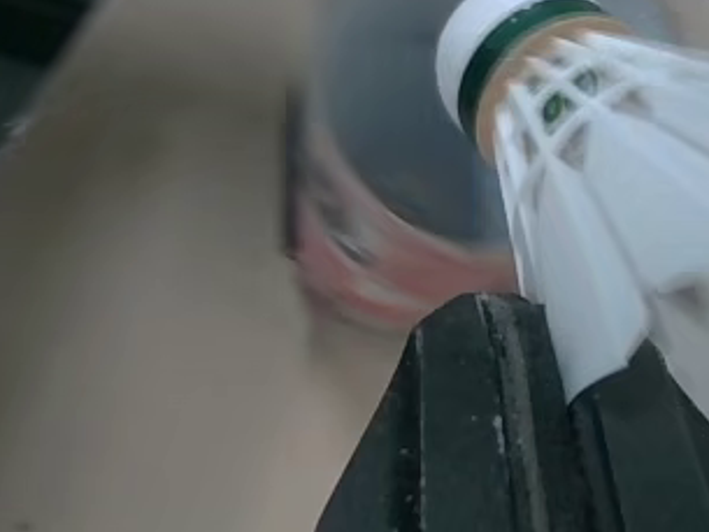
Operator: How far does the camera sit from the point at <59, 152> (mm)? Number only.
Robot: 299
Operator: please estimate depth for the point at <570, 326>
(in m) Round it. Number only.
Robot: 0.08
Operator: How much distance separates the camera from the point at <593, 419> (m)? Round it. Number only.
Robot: 0.07
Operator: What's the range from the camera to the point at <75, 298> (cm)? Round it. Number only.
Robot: 27
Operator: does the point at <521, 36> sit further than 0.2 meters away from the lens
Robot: no
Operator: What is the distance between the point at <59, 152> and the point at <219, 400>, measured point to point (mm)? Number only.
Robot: 103
